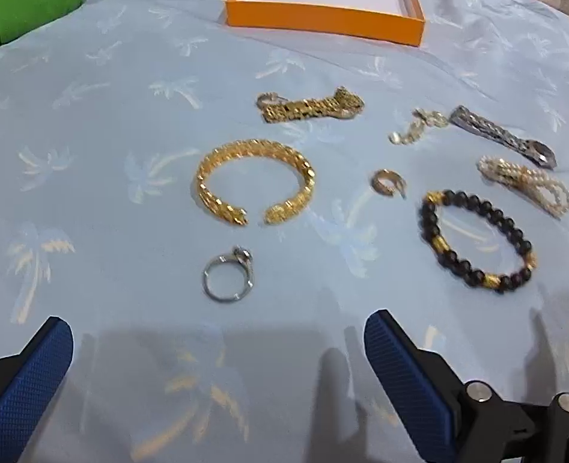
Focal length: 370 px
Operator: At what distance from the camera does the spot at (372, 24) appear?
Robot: Approx. 12.6 inches
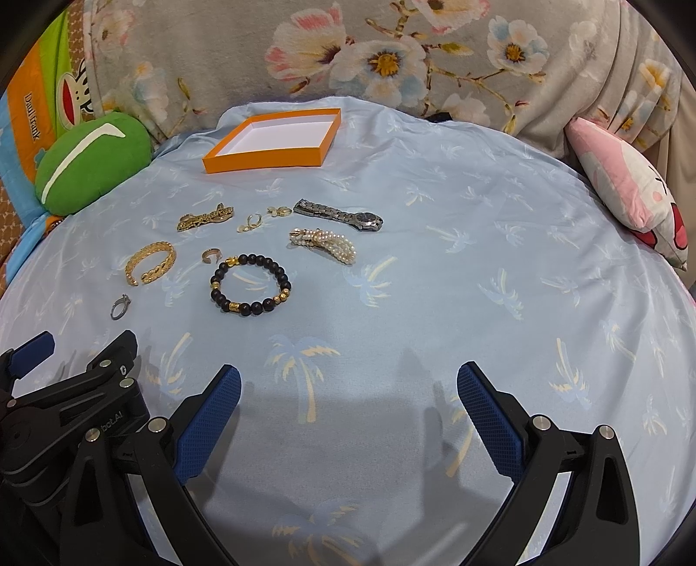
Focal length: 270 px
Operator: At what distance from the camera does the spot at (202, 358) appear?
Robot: Approx. 5.8 inches
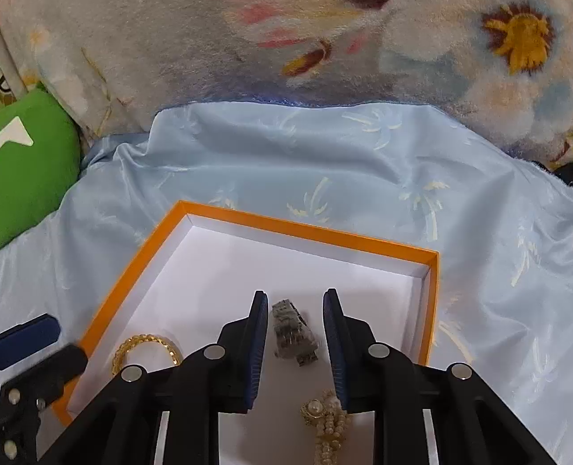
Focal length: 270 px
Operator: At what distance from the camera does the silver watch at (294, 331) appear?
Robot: Approx. 6.0 inches
